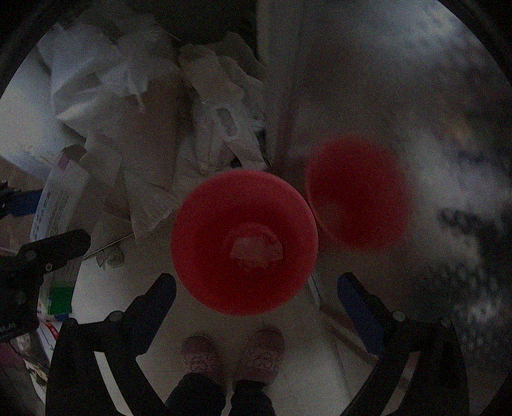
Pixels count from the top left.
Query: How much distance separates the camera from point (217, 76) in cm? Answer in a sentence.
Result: In camera coordinates, point (217, 76) has a depth of 23.3 centimeters.
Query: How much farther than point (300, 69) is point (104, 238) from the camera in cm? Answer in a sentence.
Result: The distance from the camera to point (104, 238) exceeds that to point (300, 69) by 37.2 centimeters.
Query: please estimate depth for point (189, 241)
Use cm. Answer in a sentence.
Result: The depth at point (189, 241) is 32.6 centimeters.
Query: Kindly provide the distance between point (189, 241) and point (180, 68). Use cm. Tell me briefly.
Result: Straight-line distance, point (189, 241) to point (180, 68): 29.0 centimeters.
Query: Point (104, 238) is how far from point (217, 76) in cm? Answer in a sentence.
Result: The Euclidean distance from point (217, 76) to point (104, 238) measures 61.7 centimeters.
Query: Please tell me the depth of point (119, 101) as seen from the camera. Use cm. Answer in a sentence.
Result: The distance between the lens and point (119, 101) is 18.3 centimeters.
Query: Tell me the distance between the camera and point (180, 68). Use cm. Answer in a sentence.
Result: The estimated depth of point (180, 68) from the camera is 21.5 centimeters.
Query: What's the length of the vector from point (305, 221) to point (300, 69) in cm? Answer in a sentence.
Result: Point (305, 221) and point (300, 69) sit about 21.3 centimeters from each other.
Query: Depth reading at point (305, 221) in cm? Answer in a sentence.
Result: Point (305, 221) has a depth from the camera of 29.4 centimeters.
